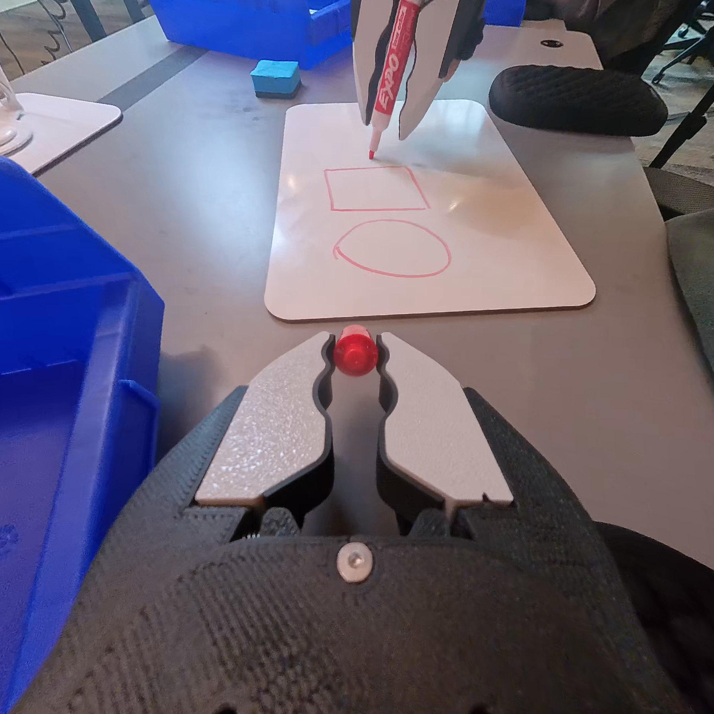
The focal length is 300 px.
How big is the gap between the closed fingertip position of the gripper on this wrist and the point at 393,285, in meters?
0.084

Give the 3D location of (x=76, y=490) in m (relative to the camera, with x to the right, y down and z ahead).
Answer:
(-0.093, 0.044, 0.099)

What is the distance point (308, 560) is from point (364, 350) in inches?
3.13

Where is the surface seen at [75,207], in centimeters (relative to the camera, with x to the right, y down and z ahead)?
(-24.1, -12.8, 25.7)

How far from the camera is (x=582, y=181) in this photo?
28.0 centimetres

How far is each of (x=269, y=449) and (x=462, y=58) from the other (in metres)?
0.330

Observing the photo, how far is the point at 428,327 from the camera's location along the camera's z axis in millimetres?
195

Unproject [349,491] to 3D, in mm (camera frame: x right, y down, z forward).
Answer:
(-4, 65, 145)

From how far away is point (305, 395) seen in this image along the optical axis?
91 millimetres

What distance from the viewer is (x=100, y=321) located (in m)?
0.134

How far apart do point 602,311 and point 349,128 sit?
0.309 m

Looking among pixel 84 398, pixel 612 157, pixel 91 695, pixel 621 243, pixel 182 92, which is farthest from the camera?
pixel 182 92

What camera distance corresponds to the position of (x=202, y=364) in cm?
18.0

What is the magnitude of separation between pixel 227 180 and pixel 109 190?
10.4cm

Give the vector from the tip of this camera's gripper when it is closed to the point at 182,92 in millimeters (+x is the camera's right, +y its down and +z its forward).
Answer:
(-219, -325, 233)

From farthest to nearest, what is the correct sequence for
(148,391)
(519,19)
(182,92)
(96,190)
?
1. (519,19)
2. (182,92)
3. (96,190)
4. (148,391)

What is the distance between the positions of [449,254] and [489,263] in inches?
1.19

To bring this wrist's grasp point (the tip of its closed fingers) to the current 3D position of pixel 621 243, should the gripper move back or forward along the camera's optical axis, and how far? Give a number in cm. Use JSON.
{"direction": "forward", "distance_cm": 9.3}

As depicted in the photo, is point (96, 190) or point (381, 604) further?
point (96, 190)

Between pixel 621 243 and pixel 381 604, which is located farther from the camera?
pixel 621 243

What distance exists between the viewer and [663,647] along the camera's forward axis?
0.103 meters

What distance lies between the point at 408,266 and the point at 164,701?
0.737 ft

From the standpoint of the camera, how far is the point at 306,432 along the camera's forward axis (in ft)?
0.258

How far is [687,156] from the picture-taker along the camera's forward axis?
1.699m

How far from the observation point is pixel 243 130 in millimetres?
327

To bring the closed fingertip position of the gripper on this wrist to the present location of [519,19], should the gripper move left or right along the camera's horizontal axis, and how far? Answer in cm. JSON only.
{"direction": "right", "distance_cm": 28.2}

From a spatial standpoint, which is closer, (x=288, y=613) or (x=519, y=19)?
(x=288, y=613)
